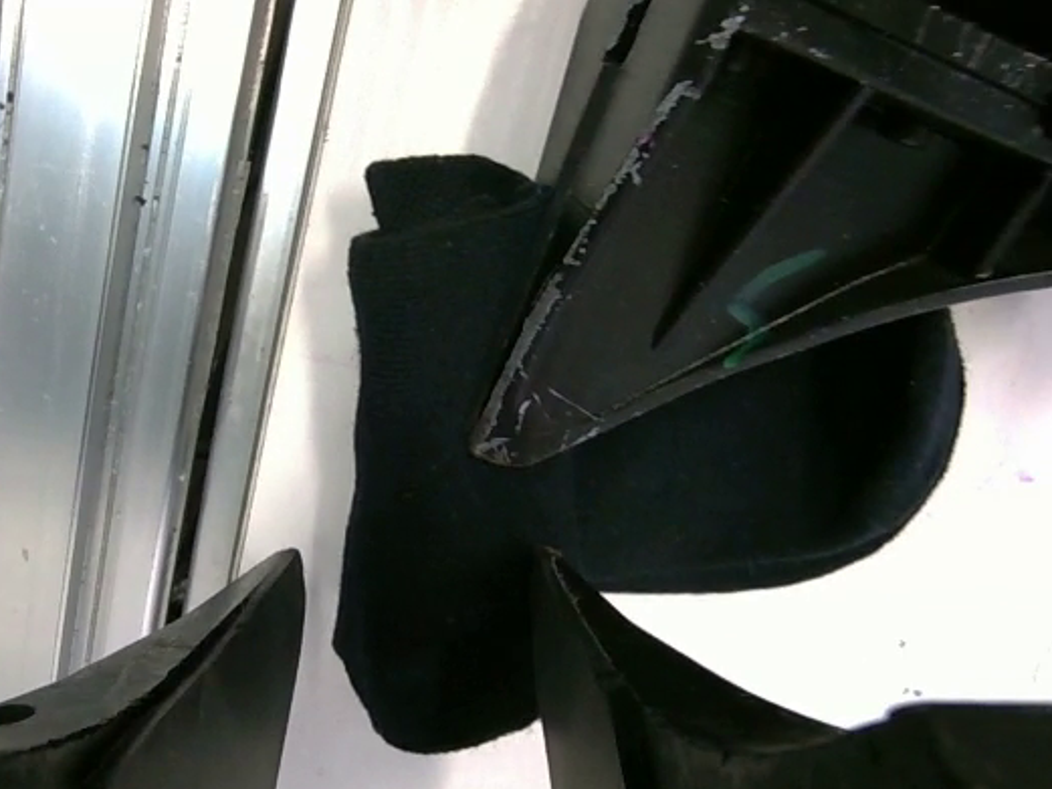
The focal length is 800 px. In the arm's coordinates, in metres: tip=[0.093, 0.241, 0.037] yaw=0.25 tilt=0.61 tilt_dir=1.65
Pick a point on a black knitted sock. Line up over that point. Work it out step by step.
Black knitted sock: pixel (764, 481)
Spot straight below the gripper: (413, 565)
Error right in the picture ≈ 0.081 m
Error up in the picture ≈ 0.007 m
Picture right, in the arm's axes = (cos(yaw), sin(yaw)) = (cos(0.25), sin(0.25)) = (0.969, 0.247)
Picture up, in the arm's axes = (-sin(yaw), cos(yaw)) = (-0.247, 0.969)
Move = error right × picture right + error up × picture up = 0.081 × (0.969, 0.247) + 0.007 × (-0.247, 0.969) = (0.077, 0.027) m
Goal = tip + move = (0.093, 0.241) + (0.077, 0.027) = (0.170, 0.268) m
Distance to move = √(0.077² + 0.027²) = 0.082 m
Lined up before the move (within 0.02 m)? 0.082 ≥ 0.02, so no
